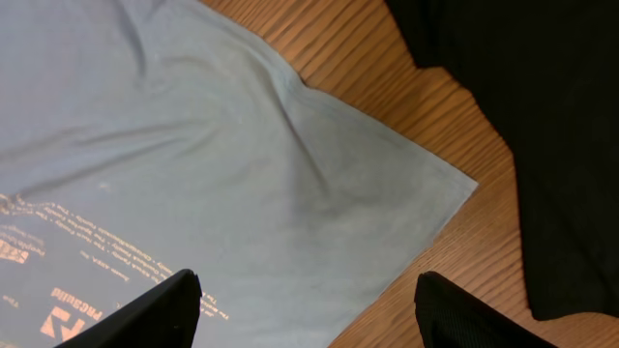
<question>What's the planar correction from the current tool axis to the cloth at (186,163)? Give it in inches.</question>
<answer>left by 4.5 / down by 1.7</answer>
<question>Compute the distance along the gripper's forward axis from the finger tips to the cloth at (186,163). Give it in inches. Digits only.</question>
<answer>7.7</answer>
